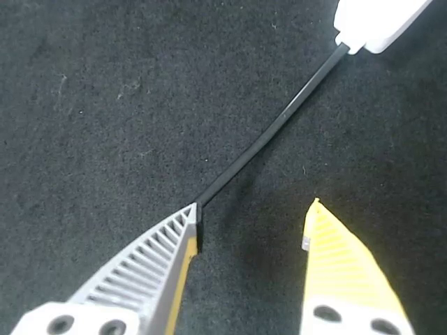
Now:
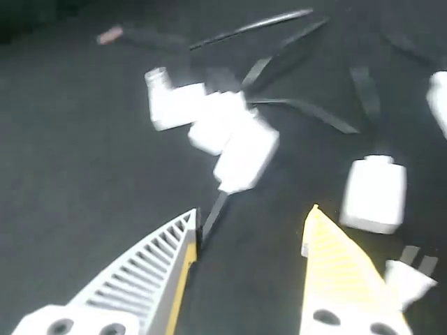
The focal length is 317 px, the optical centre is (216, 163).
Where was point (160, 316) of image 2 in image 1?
on the gripper
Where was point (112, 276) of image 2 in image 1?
on the gripper
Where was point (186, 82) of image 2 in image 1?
out of view
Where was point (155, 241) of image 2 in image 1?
on the gripper
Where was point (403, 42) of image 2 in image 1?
out of view
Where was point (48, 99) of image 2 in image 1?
out of view
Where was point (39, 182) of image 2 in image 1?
out of view
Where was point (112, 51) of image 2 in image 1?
out of view
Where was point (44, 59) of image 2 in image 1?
out of view
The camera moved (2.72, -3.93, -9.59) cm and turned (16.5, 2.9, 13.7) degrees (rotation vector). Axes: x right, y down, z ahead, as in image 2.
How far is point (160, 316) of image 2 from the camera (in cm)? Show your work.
In image 1: it moves with the camera, so can't triangulate
Estimated depth ≈ 8.1 cm
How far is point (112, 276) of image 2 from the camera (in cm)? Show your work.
In image 1: it moves with the camera, so can't triangulate
Estimated depth ≈ 8.9 cm
